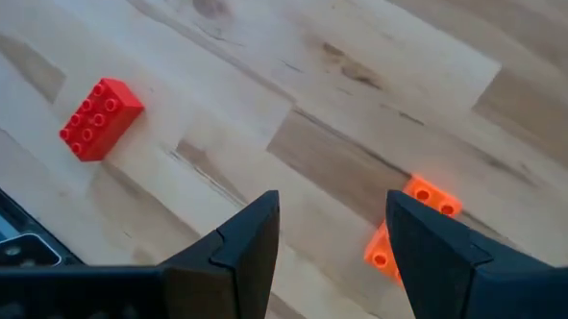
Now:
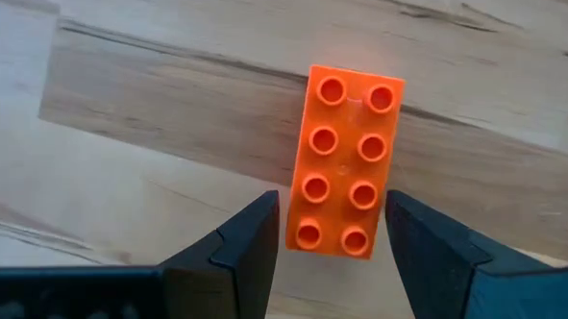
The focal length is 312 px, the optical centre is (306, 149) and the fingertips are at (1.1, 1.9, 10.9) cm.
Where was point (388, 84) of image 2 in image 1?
[454, 202]
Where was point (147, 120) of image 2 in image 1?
[318, 169]
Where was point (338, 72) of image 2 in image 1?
[428, 187]
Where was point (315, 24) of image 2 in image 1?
[426, 149]
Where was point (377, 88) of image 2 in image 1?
[446, 205]
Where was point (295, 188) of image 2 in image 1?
[383, 233]
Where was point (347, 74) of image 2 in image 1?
[432, 190]
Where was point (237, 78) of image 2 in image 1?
[372, 163]
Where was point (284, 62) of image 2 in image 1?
[399, 163]
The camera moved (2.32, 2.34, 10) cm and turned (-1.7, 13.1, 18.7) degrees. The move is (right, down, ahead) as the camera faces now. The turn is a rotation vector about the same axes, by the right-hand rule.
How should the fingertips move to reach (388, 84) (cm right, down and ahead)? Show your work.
Match in image 1: (454, 202)
Lens distortion: small
Corrected for the turn = (454, 202) rotated by (1.7, -13.1, -18.7) degrees = (381, 154)
Parallax in y = 154 - 84 = 70 px
Pixels from centre = 154 - 149 = 5 px
Depth = (focal length * move down - pixels from centre * move ahead) / parallax = (312 * 2.34 - 5 * 10) / 70 = (730.08 - 50) / 70 = 680.08 / 70 = 9.7 cm
Right of the camera = (x - centre x) * depth / focal length = (388 - 306) * 9.7 / 312 = 2.5 cm
Down from the camera = (y - centre y) * depth / focal length = (84 - 149) * 9.7 / 312 = -2.0 cm
From the fingertips = (right, down, depth) - fingertips = (2.5, -2.0, 9.7) - (1.1, 1.9, 10.9) = (1.4, -3.9, -1.2) cm
Would the fingertips close on that exact spot? no
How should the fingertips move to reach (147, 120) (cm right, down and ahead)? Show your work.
Match in image 1: (318, 169)
Lens distortion: small
Corrected for the turn = (318, 169) rotated by (1.7, -13.1, -18.7) degrees = (252, 167)
Parallax in x = 252 - 147 = 105 px
Pixels from centre = 252 - 306 = -54 px
Depth = (focal length * move right - pixels from centre * move ahead) / parallax = (312 * 2.32 - (-54) * 10) / 105 = (723.84 - (-540)) / 105 = 1263.84 / 105 = 12.0 cm
Right of the camera = (x - centre x) * depth / focal length = (147 - 306) * 12.0 / 312 = -6.1 cm
Down from the camera = (y - centre y) * depth / focal length = (120 - 149) * 12.0 / 312 = -1.1 cm
From the fingertips = (right, down, depth) - fingertips = (-6.1, -1.1, 12.0) - (1.1, 1.9, 10.9) = (-7.2, -3.0, 1.1) cm
Would the fingertips close on that exact spot? no
